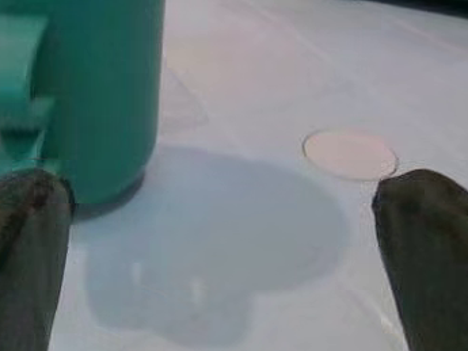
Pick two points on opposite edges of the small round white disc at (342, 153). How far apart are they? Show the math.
Real size ~ 4.9 cm
Edge pixels: (301, 148), (397, 160)
Size in the image = sqrt((397 - 301)**2 + (160 - 148)**2) = 97 px
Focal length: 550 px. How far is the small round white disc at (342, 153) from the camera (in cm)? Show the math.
Depth = focal length * real size / size in the image = 550 * 4.9 / 97 = 27.8 cm
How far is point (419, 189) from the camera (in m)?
0.090
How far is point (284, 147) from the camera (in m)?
0.279
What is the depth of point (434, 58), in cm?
39.3
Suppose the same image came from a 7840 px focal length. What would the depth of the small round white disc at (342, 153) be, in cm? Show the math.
Depth = focal length * real size / size in the image = 7840 * 4.9 / 97 = 396.0 cm
